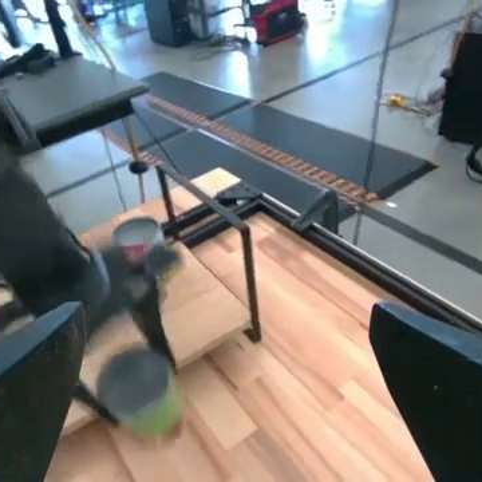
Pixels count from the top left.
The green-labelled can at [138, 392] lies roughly 263 mm from the fingertips.
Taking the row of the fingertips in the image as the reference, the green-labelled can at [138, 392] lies below it.
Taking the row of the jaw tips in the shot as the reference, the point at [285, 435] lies below it.
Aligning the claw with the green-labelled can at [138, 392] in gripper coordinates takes 54 mm left and 177 mm down.
